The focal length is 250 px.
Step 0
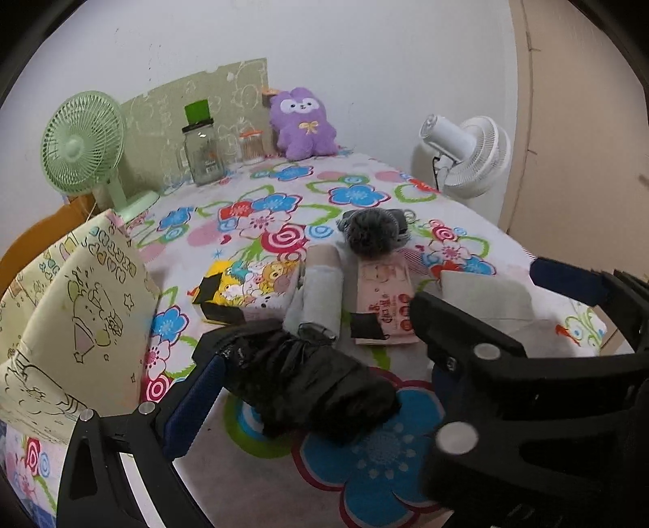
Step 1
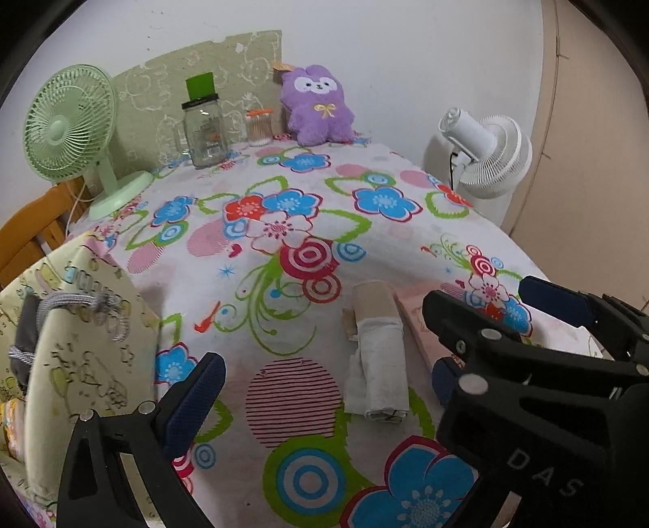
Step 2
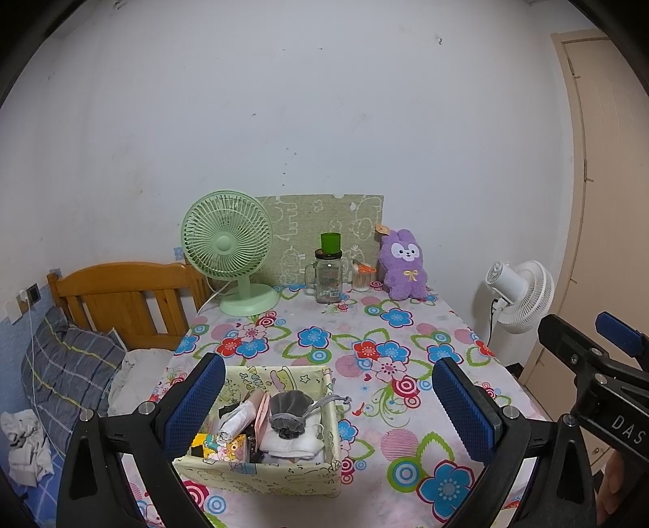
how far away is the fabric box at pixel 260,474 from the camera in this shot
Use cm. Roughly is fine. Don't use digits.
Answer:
nineteen centimetres
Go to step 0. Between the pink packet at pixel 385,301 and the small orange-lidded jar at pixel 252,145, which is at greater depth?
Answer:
the small orange-lidded jar
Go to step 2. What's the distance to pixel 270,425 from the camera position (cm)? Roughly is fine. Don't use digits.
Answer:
twenty-seven centimetres
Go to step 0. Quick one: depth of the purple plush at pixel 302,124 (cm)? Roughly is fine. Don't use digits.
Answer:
forty-seven centimetres
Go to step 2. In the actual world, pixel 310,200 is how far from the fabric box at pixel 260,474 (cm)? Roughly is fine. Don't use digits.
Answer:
sixty-eight centimetres
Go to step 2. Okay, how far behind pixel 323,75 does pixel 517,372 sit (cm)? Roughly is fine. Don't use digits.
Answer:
sixty-three centimetres
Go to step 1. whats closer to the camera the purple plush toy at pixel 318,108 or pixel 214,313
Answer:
pixel 214,313
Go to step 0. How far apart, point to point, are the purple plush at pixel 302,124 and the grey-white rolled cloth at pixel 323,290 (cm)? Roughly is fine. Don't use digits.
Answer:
forty-seven centimetres
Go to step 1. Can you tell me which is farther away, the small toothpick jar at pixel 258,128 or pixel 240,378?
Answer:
the small toothpick jar at pixel 258,128
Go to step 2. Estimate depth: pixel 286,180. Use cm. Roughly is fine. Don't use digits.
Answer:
sixty-eight centimetres
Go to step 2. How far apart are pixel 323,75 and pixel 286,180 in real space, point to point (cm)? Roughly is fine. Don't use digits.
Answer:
thirty-six centimetres
